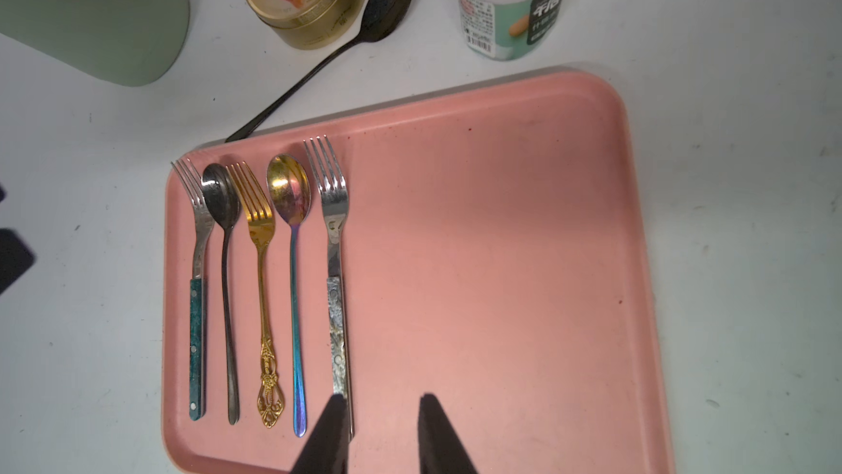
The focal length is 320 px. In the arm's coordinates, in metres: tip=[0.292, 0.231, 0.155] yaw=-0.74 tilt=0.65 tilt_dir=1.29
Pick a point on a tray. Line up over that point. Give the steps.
Tray: pixel (497, 274)
Where the gripper would land: (447, 327)
Offset right in the image: about 0.034 m
Offset up in the image: about 0.035 m
Image right, in the arm's axes = (cos(yaw), sin(yaw)) = (cos(-0.74), sin(-0.74)) = (0.738, -0.674)
Image up, in the arm's axes = (-sin(yaw), cos(yaw)) = (0.674, 0.738)
Move = offset right * image right + offset up * image up = 0.034 * (0.738, -0.674) + 0.035 * (0.674, 0.738) = (0.049, 0.003) m
Goal = tip + move = (0.292, 0.231) + (0.049, 0.003) = (0.341, 0.234) m
Distance to move = sqrt(0.049^2 + 0.003^2) = 0.049 m
Lined up already (within 0.02 m)? 0.049 >= 0.02, so no
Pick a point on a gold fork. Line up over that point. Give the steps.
Gold fork: pixel (252, 196)
Where the gripper would land: (447, 327)
Offset right in the image: about -0.165 m
Offset up in the image: about 0.096 m
Image right, in the arm's axes = (cos(yaw), sin(yaw)) = (cos(-0.74), sin(-0.74)) = (0.738, -0.674)
Image up, in the arm's axes = (-sin(yaw), cos(yaw)) = (0.674, 0.738)
Move = offset right * image right + offset up * image up = -0.165 * (0.738, -0.674) + 0.096 * (0.674, 0.738) = (-0.057, 0.182) m
Goal = tip + move = (0.292, 0.231) + (-0.057, 0.182) = (0.235, 0.413) m
Distance to move = sqrt((-0.057)^2 + 0.182^2) = 0.191 m
Lined up already (within 0.02 m)? 0.191 >= 0.02, so no
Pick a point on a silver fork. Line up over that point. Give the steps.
Silver fork: pixel (182, 164)
Where the gripper would land: (447, 327)
Offset right in the image: about -0.239 m
Offset up in the image: about 0.127 m
Image right, in the arm's axes = (cos(yaw), sin(yaw)) = (cos(-0.74), sin(-0.74)) = (0.738, -0.674)
Image up, in the arm's axes = (-sin(yaw), cos(yaw)) = (0.674, 0.738)
Move = offset right * image right + offset up * image up = -0.239 * (0.738, -0.674) + 0.127 * (0.674, 0.738) = (-0.091, 0.255) m
Goal = tip + move = (0.292, 0.231) + (-0.091, 0.255) = (0.201, 0.486) m
Distance to move = sqrt((-0.091)^2 + 0.255^2) = 0.271 m
Lined up already (within 0.02 m)? 0.271 >= 0.02, so no
